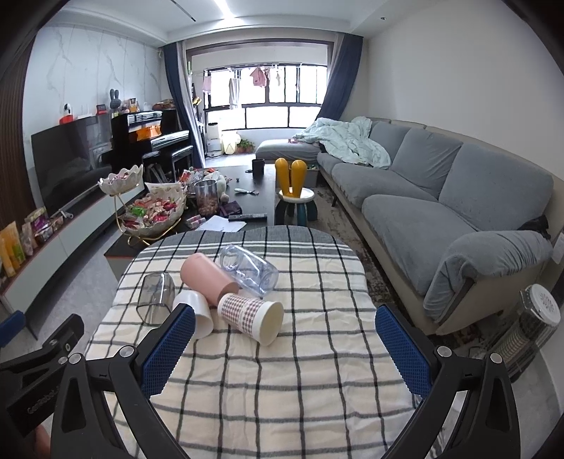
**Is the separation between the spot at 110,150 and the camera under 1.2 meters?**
no

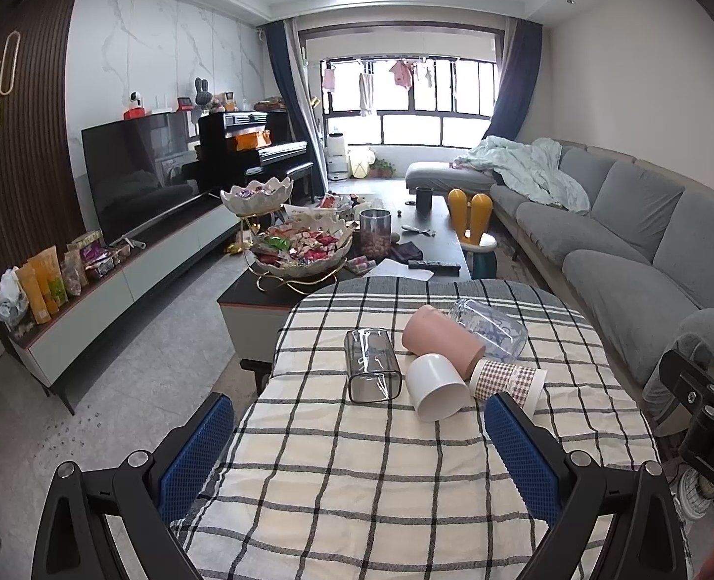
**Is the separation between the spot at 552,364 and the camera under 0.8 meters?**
yes

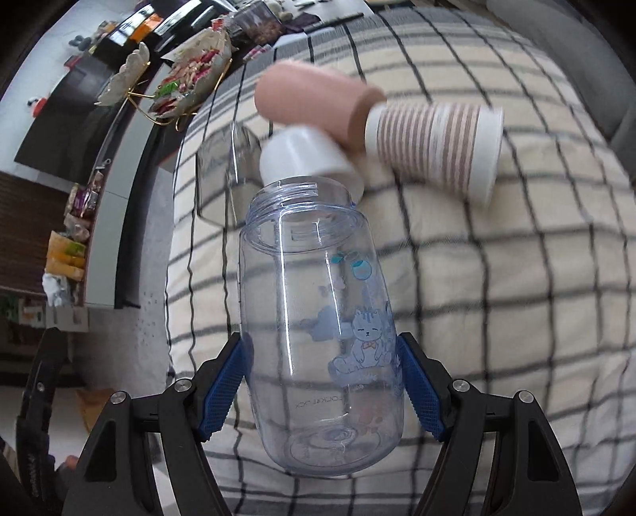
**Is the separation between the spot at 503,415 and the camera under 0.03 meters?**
no

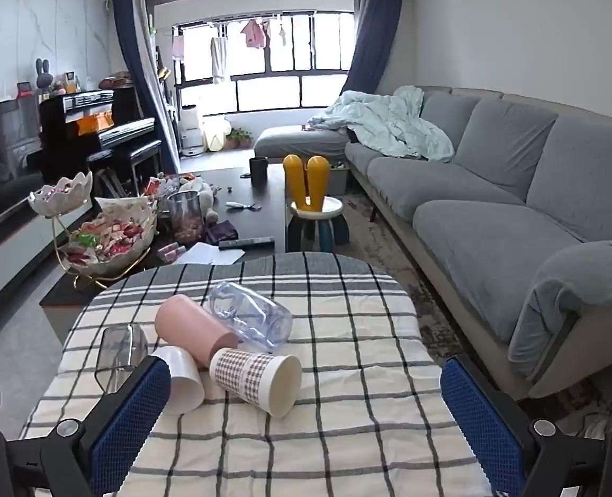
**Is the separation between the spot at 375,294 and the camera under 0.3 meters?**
no

